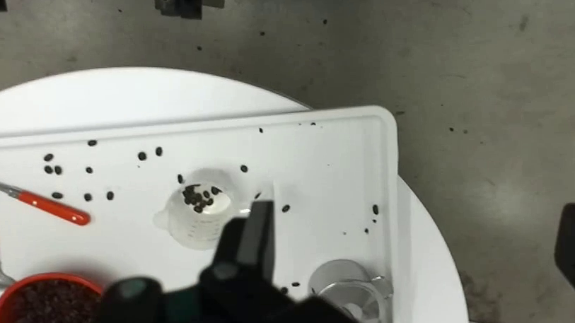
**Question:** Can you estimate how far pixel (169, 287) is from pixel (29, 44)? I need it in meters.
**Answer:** 0.92

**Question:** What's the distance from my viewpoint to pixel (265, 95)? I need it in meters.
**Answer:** 0.65

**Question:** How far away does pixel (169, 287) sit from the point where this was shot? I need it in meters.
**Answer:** 0.71

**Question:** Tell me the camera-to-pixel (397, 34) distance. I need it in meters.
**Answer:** 1.35

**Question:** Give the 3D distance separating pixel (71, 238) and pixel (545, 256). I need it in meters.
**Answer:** 1.37

